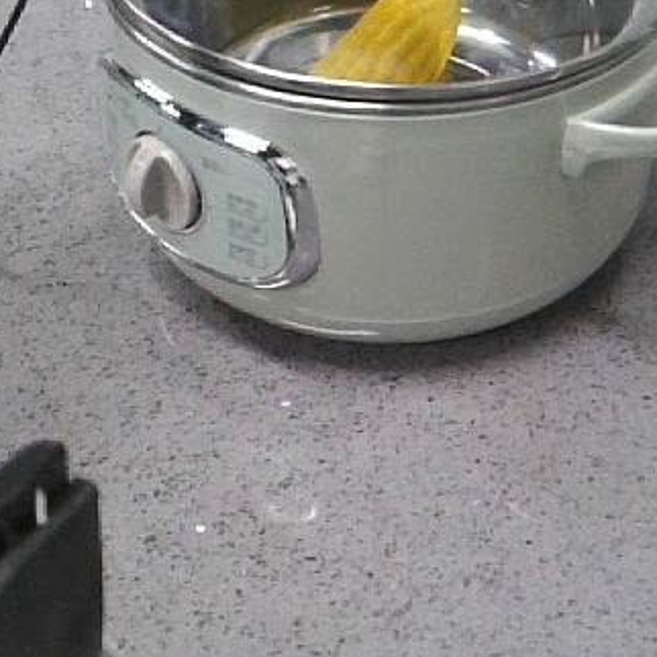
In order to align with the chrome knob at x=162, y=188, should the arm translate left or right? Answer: Left.
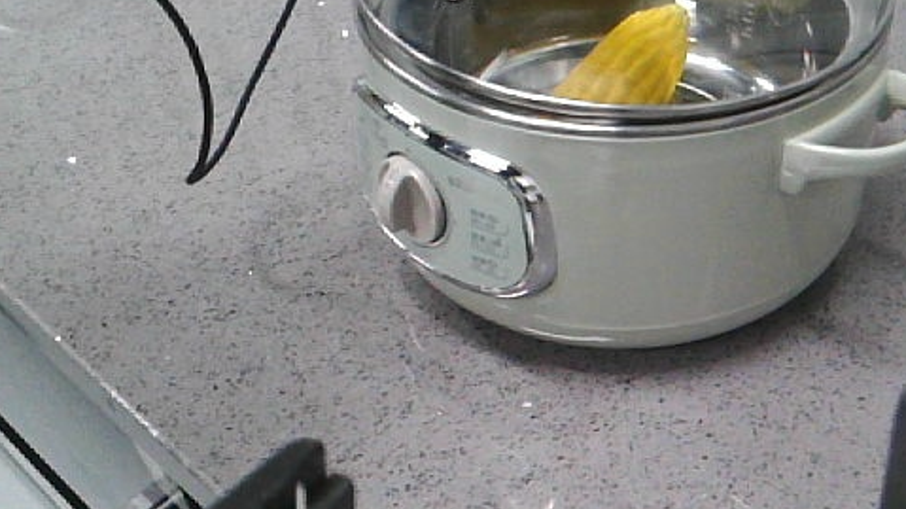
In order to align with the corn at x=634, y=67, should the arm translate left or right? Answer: Right.
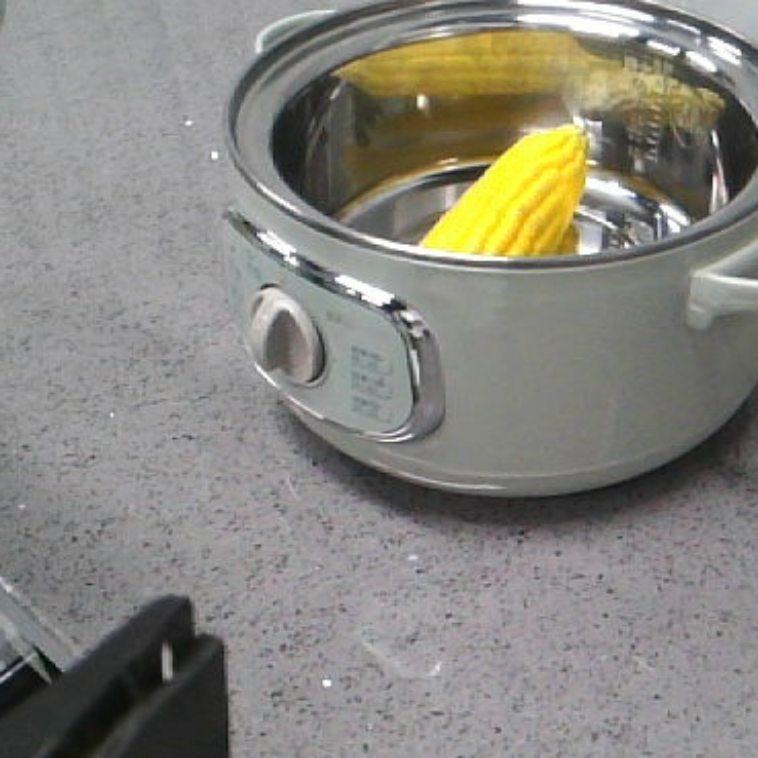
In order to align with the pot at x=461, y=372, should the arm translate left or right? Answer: Left.
